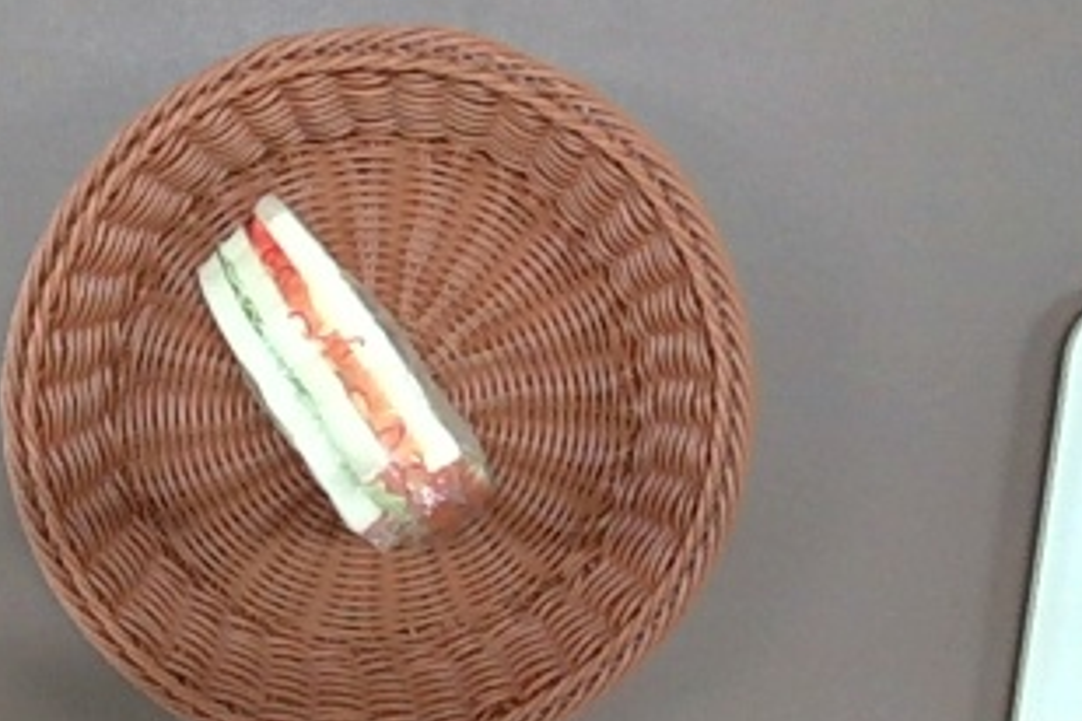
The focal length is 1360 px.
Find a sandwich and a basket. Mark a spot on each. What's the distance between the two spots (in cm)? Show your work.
Sandwich: pixel (337, 372), depth ≈ 48.3 cm
Basket: pixel (586, 547), depth ≈ 58.1 cm
Difference across the image ≈ 12.4 cm
Depth difference = 58.1 - 48.3 = 9.8 cm
Total distance = sqrt(difference across the image^2 + depth difference^2) = sqrt(12.4^2 + 9.8^2) = 15.8 cm
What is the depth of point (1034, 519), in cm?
60.2
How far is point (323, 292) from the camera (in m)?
0.501
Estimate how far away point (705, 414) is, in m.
0.540
